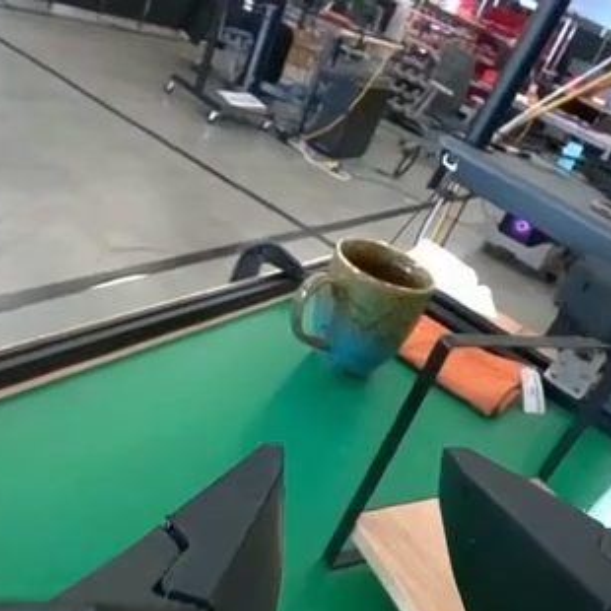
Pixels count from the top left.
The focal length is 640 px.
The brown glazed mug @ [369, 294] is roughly 9.9 cm across.
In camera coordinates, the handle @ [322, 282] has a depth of 58.5 cm.
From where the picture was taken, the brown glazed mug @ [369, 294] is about 56.7 cm away.
